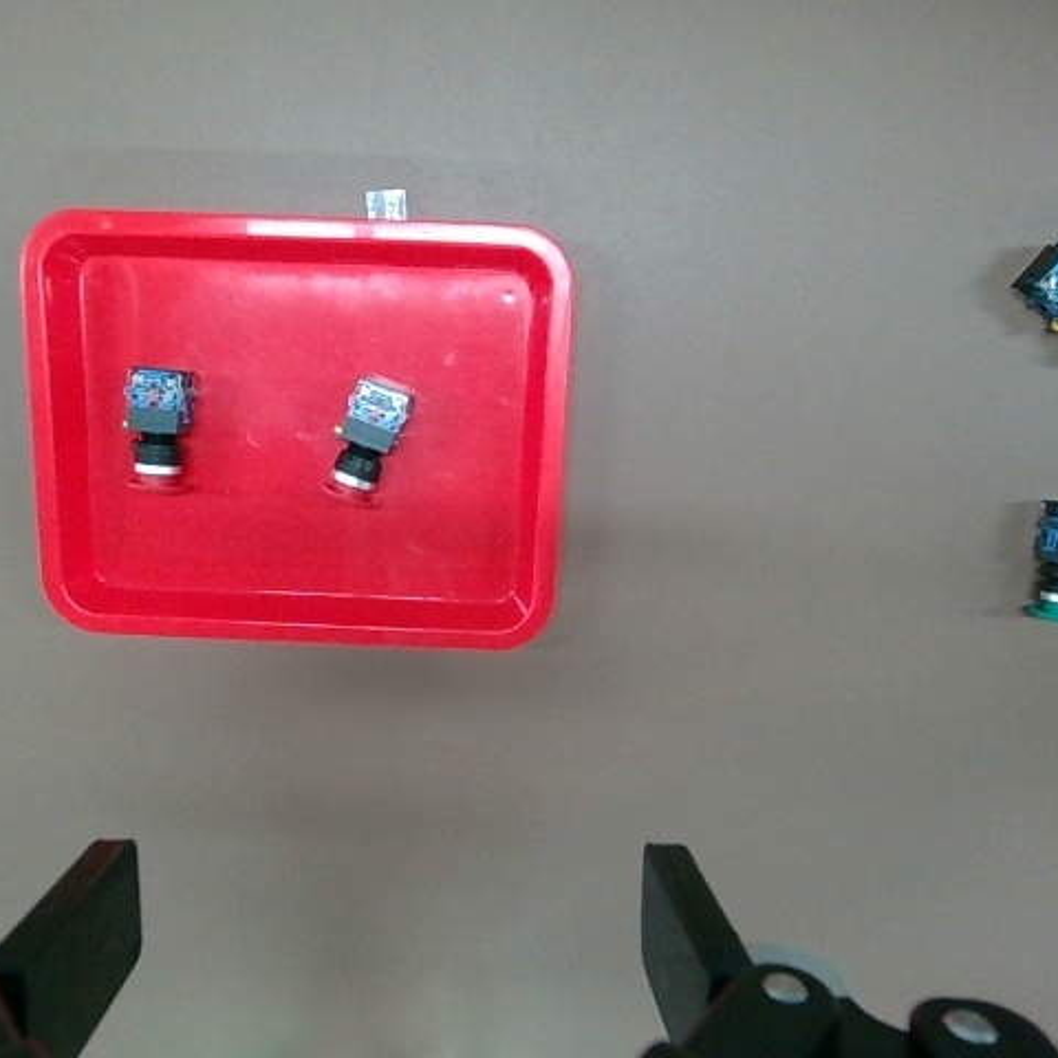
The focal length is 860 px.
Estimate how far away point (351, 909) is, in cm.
63.4
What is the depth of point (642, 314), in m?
0.54
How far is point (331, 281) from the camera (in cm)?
53.4
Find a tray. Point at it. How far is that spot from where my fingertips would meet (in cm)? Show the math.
Where the fingertips would meet: at (394, 861), depth ≈ 16.4 cm
Tray: at (276, 309), depth ≈ 53.8 cm
Forward = object depth − fingertip depth = 53.8 − 16.4 = 37.4 cm
Right of the fingertips ≈ -9.8 cm
Down from the fingertips ≈ -20.7 cm
Straight-line distance = √(forward² + right² + down²) = √(37.4² + (-9.8)² + (-20.7)²) = 43.9 cm
